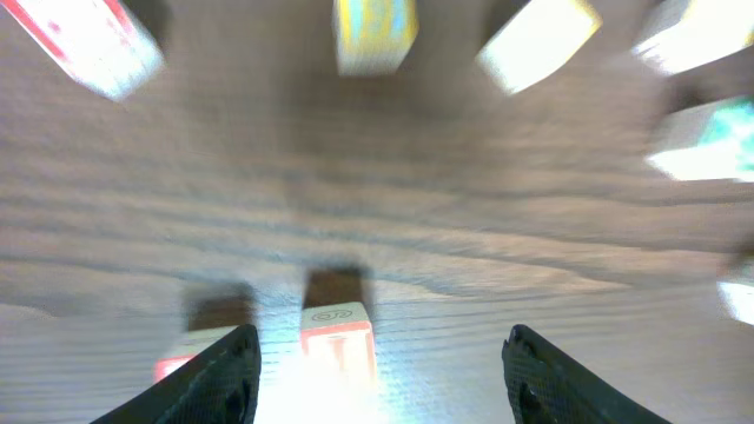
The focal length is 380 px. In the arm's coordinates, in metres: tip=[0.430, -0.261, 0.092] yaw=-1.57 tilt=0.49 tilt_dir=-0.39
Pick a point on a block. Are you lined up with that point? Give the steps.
Block: pixel (87, 31)
Spot straight below the gripper: (338, 279)
Gap right in the picture ≈ -0.097 m
Gap up in the picture ≈ 0.100 m
Picture right, in the arm's axes = (cos(yaw), sin(yaw)) = (cos(-1.57), sin(-1.57)) = (0.001, -1.000)
Picture up, in the arm's axes = (-sin(yaw), cos(yaw)) = (1.000, 0.001)
Move = gap right × picture right + gap up × picture up = -0.097 × (0.001, -1.000) + 0.100 × (1.000, 0.001) = (0.100, 0.097) m
Target = tip + move = (0.430, -0.261) + (0.100, 0.097) = (0.530, -0.164) m
Distance to move = √(0.100² + 0.097²) = 0.139 m
Lined up (within 0.02 m)? 0.139 ≥ 0.02, so no
